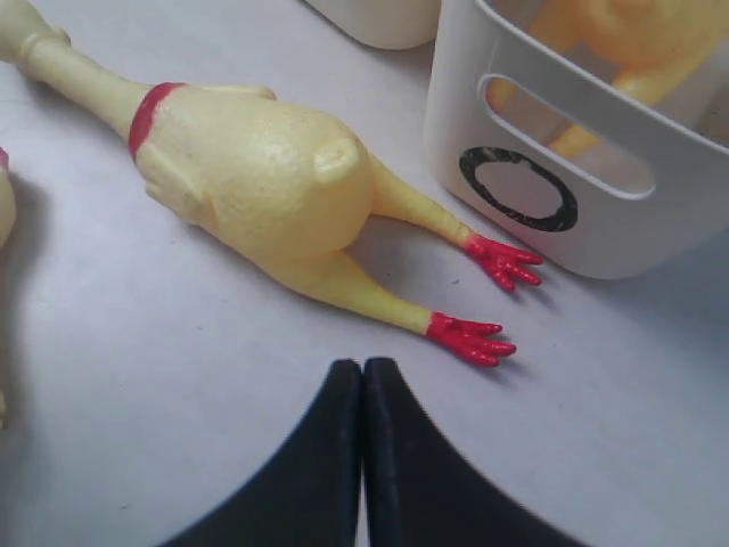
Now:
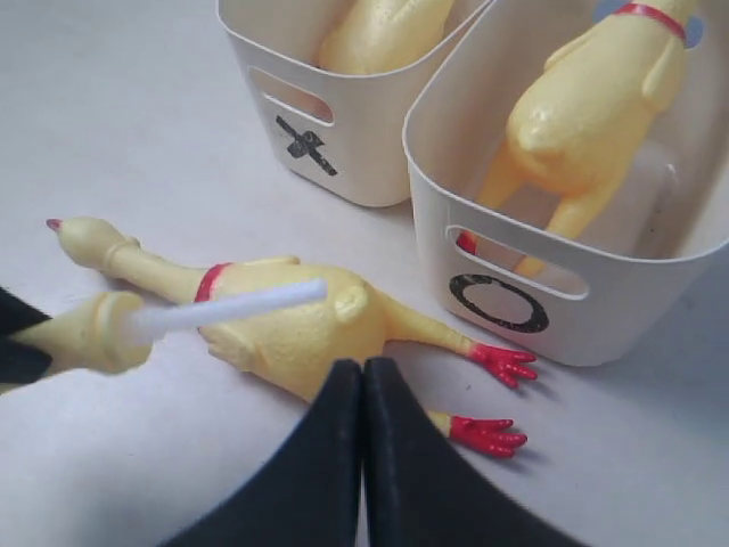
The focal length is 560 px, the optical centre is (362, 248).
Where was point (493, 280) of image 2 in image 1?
[523, 160]
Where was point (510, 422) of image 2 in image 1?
[499, 327]
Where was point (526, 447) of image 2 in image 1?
[513, 357]
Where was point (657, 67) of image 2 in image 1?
out of view
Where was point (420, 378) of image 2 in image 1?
[402, 264]
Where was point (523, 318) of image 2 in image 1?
[544, 213]
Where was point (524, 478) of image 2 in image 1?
[503, 388]
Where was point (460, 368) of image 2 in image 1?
[451, 259]
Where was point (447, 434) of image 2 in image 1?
[424, 333]
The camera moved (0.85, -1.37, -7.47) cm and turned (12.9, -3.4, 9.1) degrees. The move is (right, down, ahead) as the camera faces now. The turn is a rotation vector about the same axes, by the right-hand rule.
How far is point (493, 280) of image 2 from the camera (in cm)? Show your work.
Same point in image 1: (523, 160)
Lens distortion: small
Corrected for the turn = (523, 160) rotated by (-12.9, 3.4, -9.1) degrees = (551, 259)
Shift in x = 551 - 493 = 58 px
Pixels from centre = 551 - 362 = 189 px
Depth = (focal length × move right - pixels from centre × move ahead) / shift = (560 × 0.85 - 189 × (-7.47)) / 58 = (476 - (-1411.83)) / 58 = 1887.83 / 58 = 32.5 cm
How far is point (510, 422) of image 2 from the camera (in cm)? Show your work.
Same point in image 1: (499, 327)
Lens distortion: small
Corrected for the turn = (499, 327) rotated by (-12.9, 3.4, -9.1) degrees = (566, 436)
Shift in x = 566 - 510 = 56 px
Pixels from centre = 566 - 362 = 204 px
Depth = (focal length × move right - pixels from centre × move ahead) / shift = (560 × 0.85 - 204 × (-7.47)) / 56 = (476 - (-1523.88)) / 56 = 1999.88 / 56 = 35.7 cm
